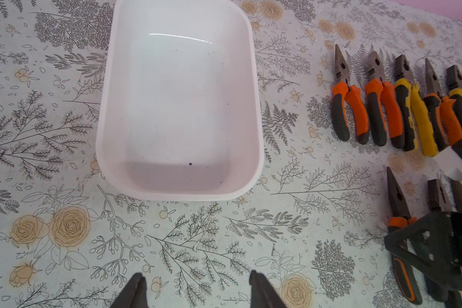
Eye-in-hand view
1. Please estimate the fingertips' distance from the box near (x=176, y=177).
About 170 mm from the box near (x=176, y=177).
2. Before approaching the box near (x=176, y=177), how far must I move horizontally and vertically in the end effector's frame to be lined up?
Go 33 mm to the left and 53 mm down.
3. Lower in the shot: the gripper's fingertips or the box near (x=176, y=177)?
The gripper's fingertips are lower in the shot.
